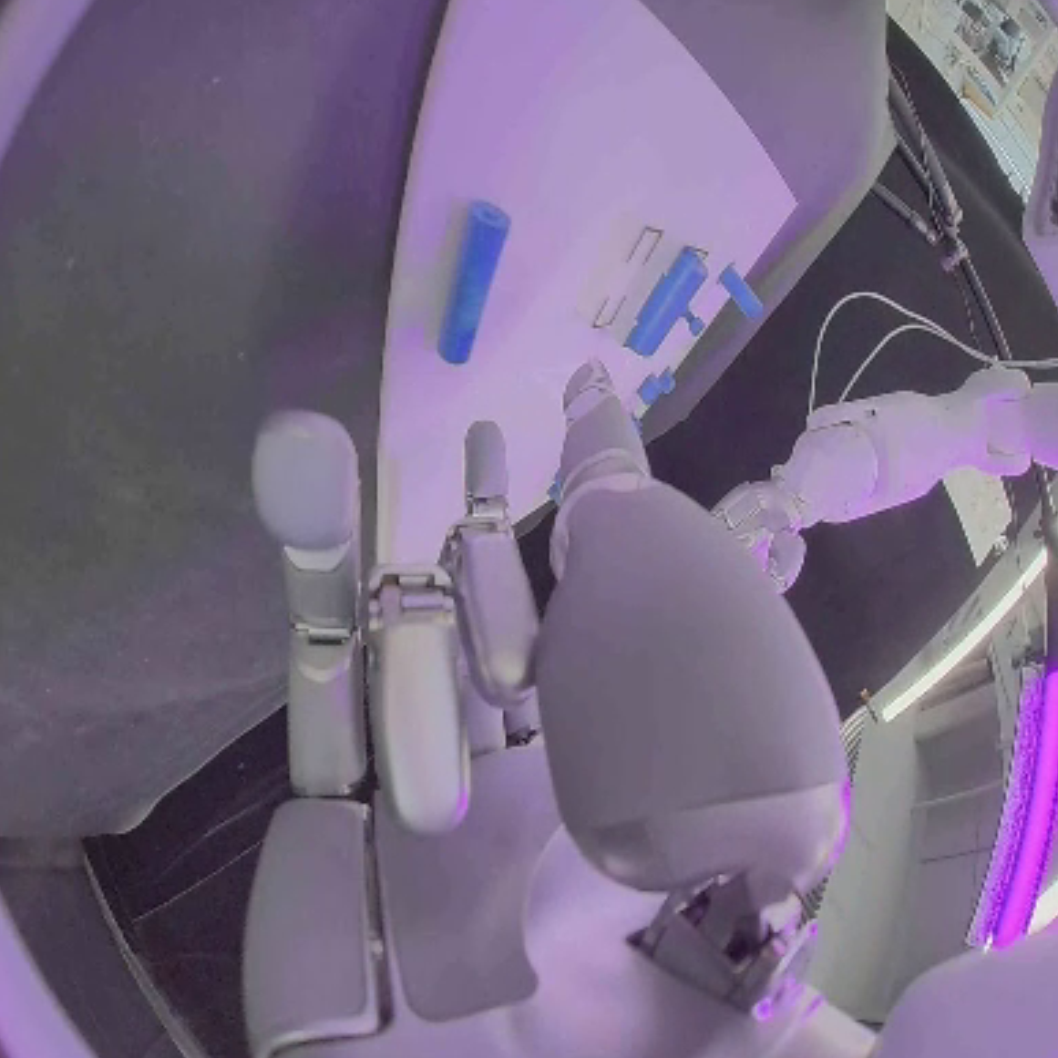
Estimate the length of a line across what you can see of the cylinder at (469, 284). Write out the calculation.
True size ≈ 4.9 cm
Edges: (447, 362), (492, 205)
Size in pixels = √((492 - 447)² + (362 - 205)²) = 163 px
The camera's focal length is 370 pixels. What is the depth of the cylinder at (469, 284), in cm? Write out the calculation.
Depth = focal length · true size / size in pixels = 370 · 4.9 / 163 = 11.1 cm
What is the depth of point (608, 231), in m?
0.155
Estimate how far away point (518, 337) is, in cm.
17.6
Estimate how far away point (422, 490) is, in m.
0.221
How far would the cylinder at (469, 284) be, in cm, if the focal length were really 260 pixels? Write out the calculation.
Depth = focal length · true size / size in pixels = 260 · 4.9 / 163 = 7.8 cm
